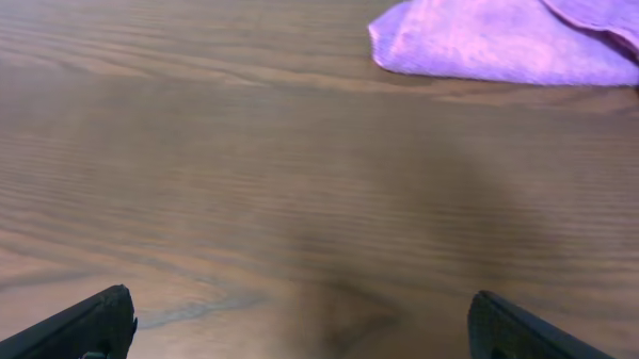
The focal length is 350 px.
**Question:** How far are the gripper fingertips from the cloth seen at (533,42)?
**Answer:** About 11.7 in

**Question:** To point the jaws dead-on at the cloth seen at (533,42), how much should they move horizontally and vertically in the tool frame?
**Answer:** Right 7.3 in and up 2.6 in

